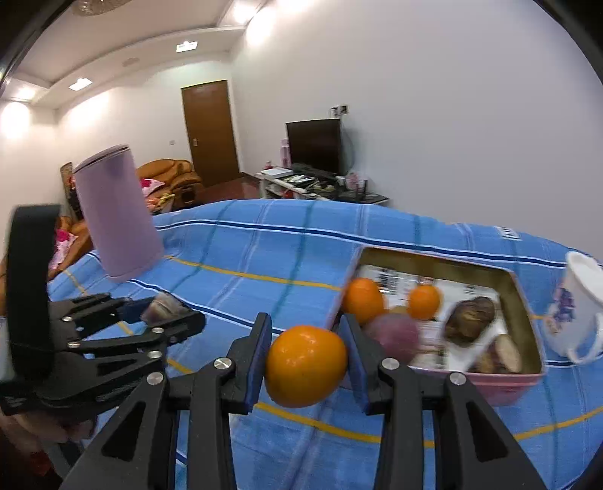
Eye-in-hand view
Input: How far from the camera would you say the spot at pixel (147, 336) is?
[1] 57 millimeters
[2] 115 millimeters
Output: [2] 115 millimeters
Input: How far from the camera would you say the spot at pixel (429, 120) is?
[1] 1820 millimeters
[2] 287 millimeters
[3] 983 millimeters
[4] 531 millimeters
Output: [3] 983 millimeters
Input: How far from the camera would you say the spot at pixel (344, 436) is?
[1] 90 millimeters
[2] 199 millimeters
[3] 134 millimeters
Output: [3] 134 millimeters
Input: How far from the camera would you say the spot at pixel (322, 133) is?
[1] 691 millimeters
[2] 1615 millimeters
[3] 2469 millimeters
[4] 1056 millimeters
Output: [2] 1615 millimeters
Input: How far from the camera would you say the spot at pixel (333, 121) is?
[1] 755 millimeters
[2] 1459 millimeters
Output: [2] 1459 millimeters
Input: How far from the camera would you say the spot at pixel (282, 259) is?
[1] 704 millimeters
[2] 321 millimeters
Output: [2] 321 millimeters
